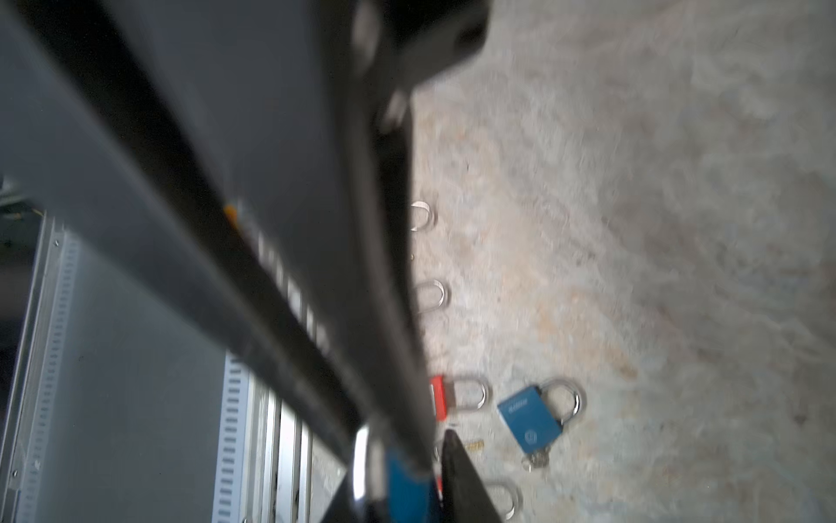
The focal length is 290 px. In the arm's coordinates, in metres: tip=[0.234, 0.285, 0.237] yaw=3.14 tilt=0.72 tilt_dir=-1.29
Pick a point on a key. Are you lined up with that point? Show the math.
Key: at (536, 460)
Going straight down, the gripper lands at: (451, 382)
Error right in the image ≈ 0.076 m
Error up in the image ≈ -0.064 m
Image right, in the arm's axes = (cos(yaw), sin(yaw)) = (cos(3.14), sin(3.14)) = (-1.000, 0.002)
Image up, in the arm's axes = (-sin(yaw), cos(yaw)) = (-0.002, -1.000)
Move = error right × image right + error up × image up = 0.076 × (-1.000, 0.002) + (-0.064) × (-0.002, -1.000) = (-0.076, 0.064) m
Goal = tip + move = (0.234, 0.285) + (-0.076, 0.064) = (0.158, 0.349) m
Distance to move = √((-0.076)² + 0.064²) = 0.099 m
Lined up (within 0.02 m)? 0.099 ≥ 0.02, so no
